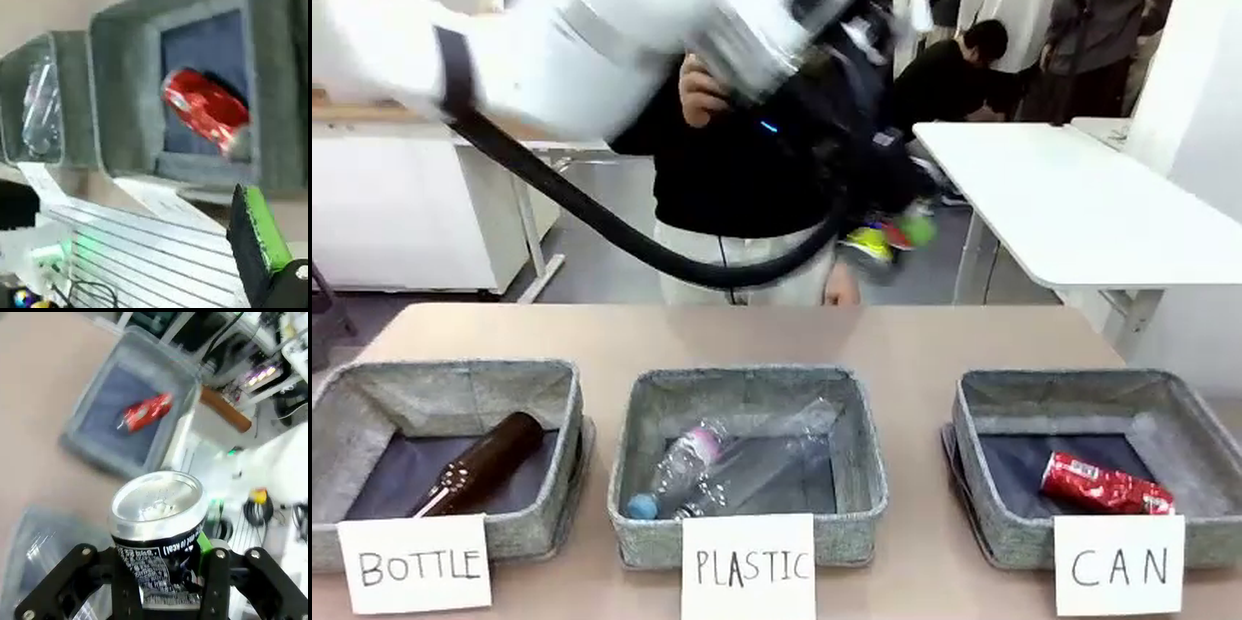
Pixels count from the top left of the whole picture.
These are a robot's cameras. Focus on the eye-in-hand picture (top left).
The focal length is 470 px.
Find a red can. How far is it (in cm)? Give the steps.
Pixel: (203, 105)
Opposite edges: (192, 131), (227, 88)
Span in pixels = √((227 - 192)² + (131 - 88)²) = 55 px
Real span ≈ 6.2 cm
Distance = focal length · real span / span in pixels = 470 · 6.2 / 55 = 53.0 cm
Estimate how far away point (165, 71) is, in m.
0.62
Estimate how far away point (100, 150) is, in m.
0.62
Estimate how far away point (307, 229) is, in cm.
41.5
